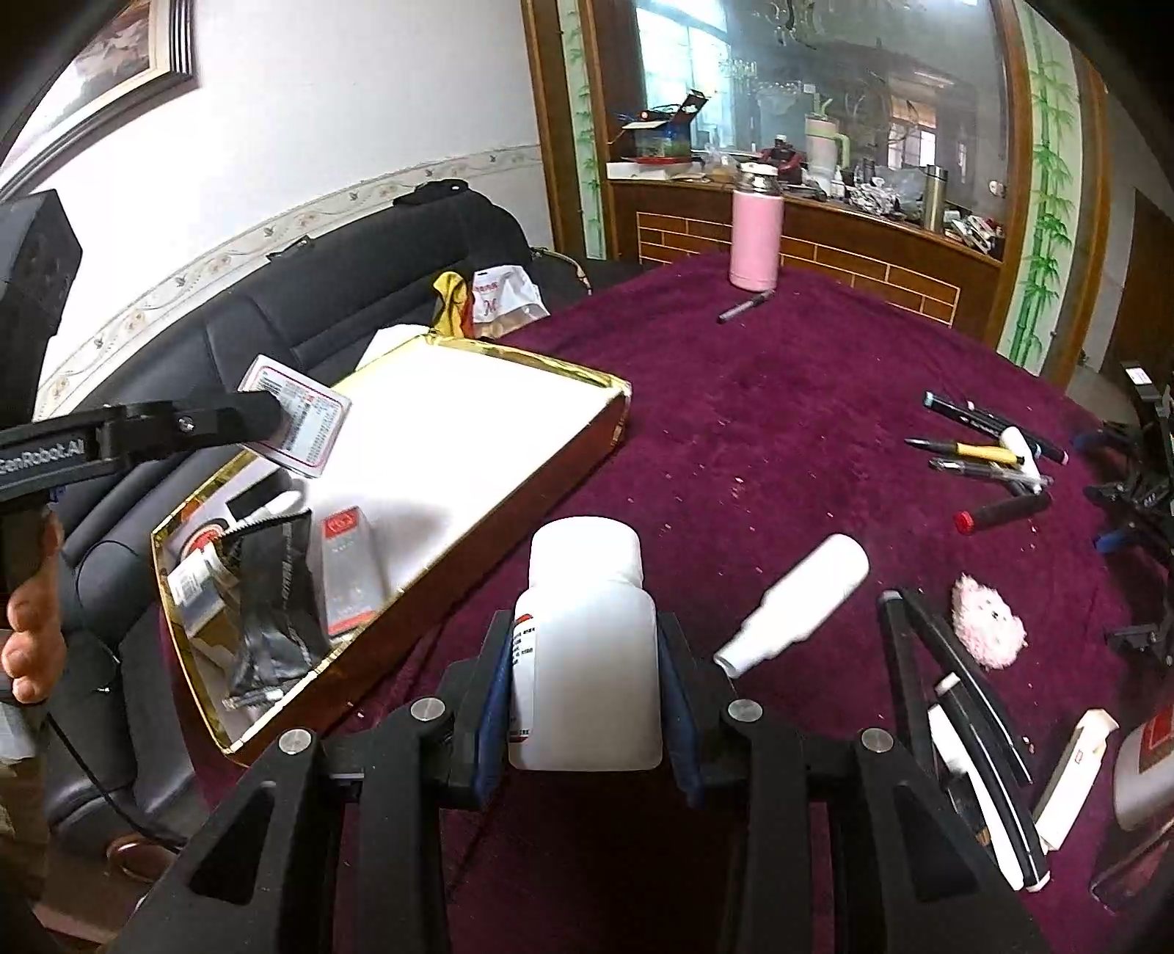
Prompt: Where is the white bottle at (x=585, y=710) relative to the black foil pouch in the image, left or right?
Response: Right.

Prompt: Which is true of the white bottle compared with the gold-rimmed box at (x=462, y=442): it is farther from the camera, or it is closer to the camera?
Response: Closer.

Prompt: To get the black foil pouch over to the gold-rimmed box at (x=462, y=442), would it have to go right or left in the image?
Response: Right.

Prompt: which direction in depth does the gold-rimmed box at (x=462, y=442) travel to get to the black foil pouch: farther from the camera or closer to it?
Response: Closer.

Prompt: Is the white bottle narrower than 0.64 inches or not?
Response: Nope.

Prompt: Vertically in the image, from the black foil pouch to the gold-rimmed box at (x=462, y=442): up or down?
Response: Up.

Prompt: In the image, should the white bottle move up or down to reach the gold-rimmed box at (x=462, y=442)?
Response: Up.

